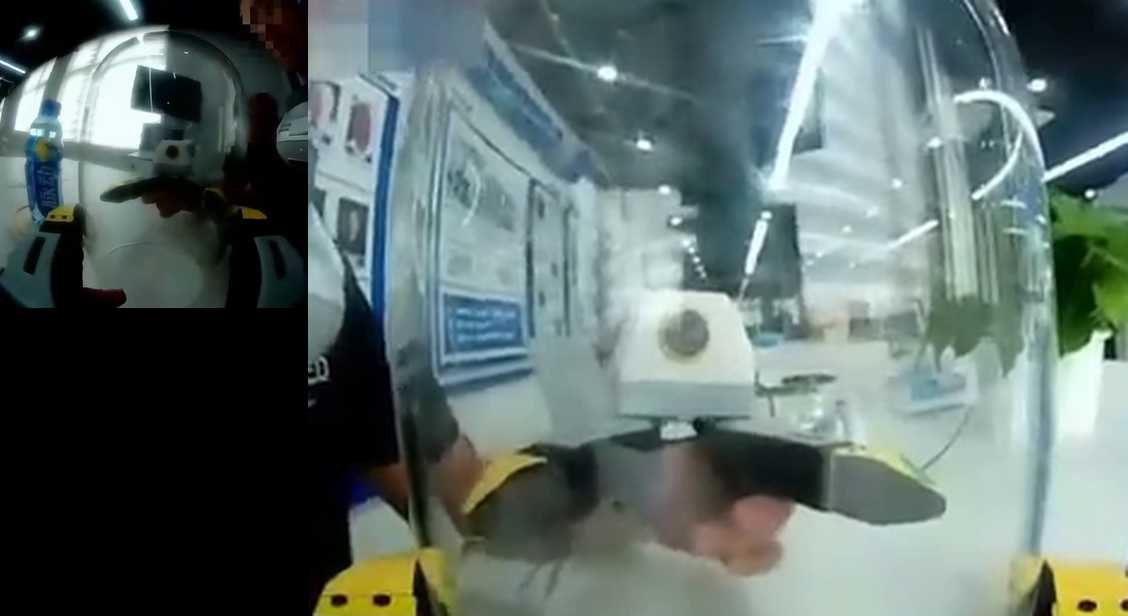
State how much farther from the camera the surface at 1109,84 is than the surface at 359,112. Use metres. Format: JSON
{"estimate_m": 1.24}

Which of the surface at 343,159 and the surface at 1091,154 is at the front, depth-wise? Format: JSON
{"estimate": "surface at 343,159"}

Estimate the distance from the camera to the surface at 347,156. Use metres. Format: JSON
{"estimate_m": 1.37}

